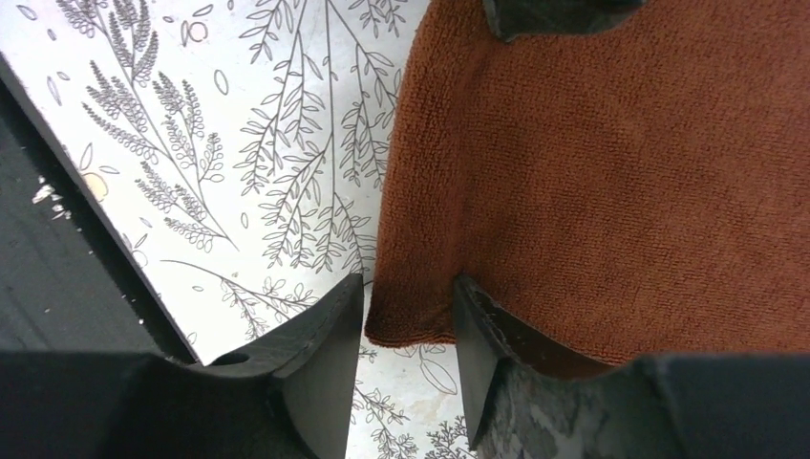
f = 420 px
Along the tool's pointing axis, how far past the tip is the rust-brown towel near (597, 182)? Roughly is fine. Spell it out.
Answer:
Two centimetres
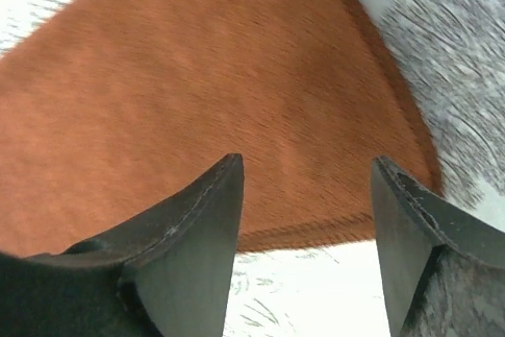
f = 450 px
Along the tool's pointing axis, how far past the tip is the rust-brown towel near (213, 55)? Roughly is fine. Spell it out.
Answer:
Six centimetres
